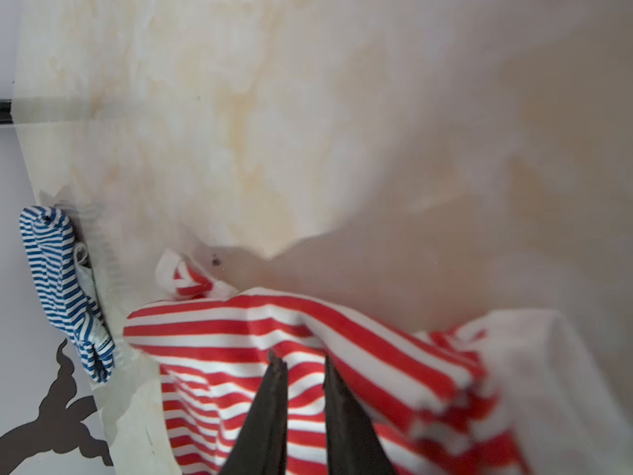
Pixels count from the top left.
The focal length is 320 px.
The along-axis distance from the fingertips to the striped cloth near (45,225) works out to 245 millimeters.
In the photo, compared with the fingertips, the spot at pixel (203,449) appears lower.
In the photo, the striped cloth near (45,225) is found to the left of the gripper.
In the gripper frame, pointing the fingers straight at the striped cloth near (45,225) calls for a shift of 290 millimeters left and 105 millimeters down.
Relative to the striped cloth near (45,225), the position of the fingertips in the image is lower.
